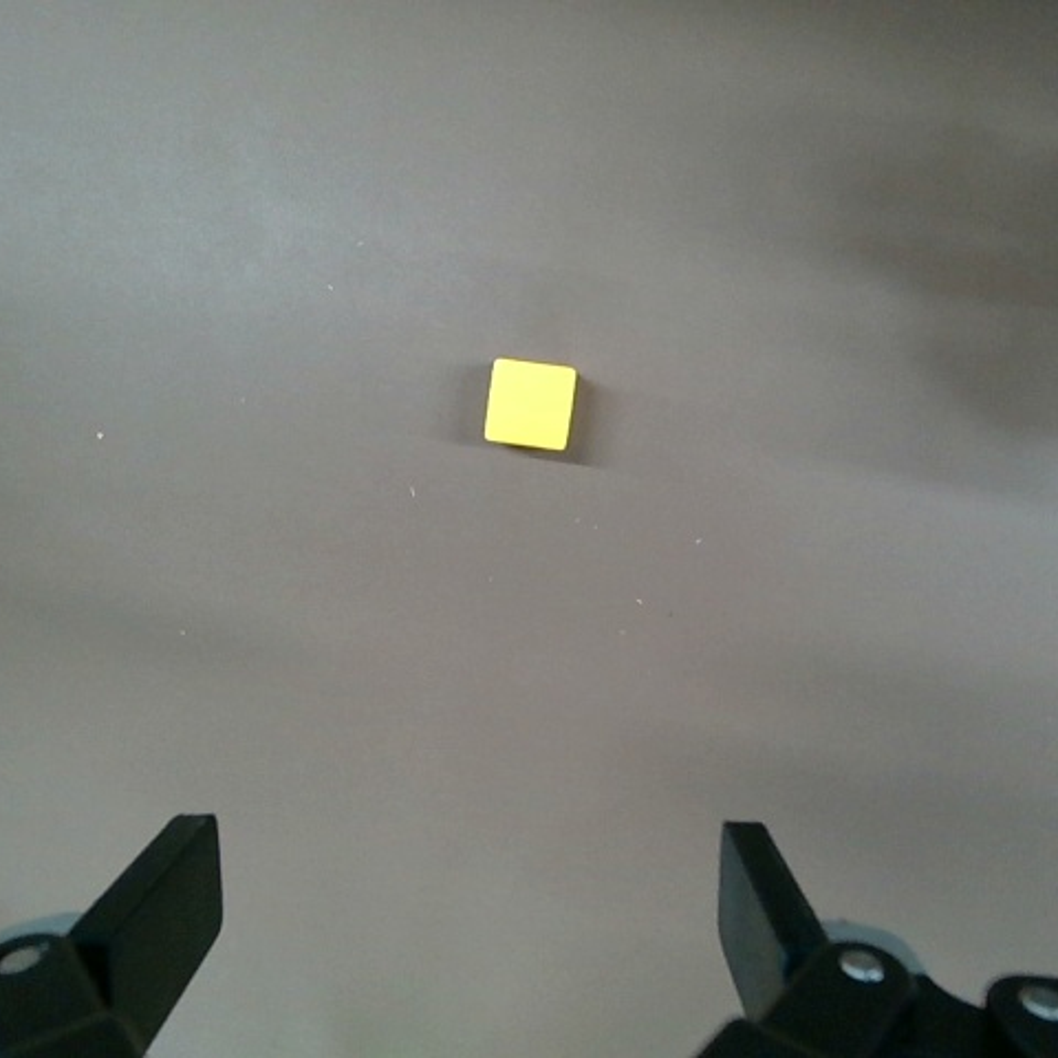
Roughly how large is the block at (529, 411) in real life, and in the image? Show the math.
True span ≈ 5.1 cm
Edges: (525, 447), (536, 362)
Span in the image = √((536 − 525)² + (447 − 362)²) = 86 px
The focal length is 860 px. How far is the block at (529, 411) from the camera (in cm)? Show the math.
Depth = focal length × true span ÷ span in the image = 860 × 5.1 ÷ 86 = 51.0 cm
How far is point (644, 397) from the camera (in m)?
0.556
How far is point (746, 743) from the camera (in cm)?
58.5
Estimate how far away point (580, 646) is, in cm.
58.4
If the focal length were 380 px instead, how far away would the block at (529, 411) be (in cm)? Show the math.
Depth = focal length × true span ÷ span in the image = 380 × 5.1 ÷ 86 = 22.5 cm
